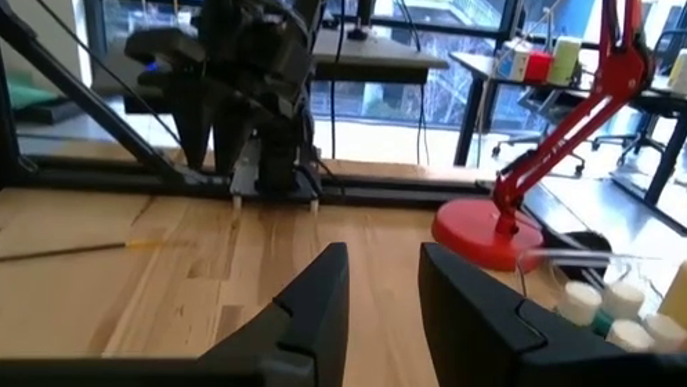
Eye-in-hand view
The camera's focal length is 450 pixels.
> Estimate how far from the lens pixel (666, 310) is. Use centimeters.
I'd estimate 33.7 centimeters.
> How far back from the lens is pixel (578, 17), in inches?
It's roughly 134.6 inches from the lens.
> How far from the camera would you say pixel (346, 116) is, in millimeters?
Pixel (346, 116) sits about 3586 millimeters away.
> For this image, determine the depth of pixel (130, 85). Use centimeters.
Looks like 86.7 centimeters.
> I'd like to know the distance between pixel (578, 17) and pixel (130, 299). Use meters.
Approximately 3.904 meters.
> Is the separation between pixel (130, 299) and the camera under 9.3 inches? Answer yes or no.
no
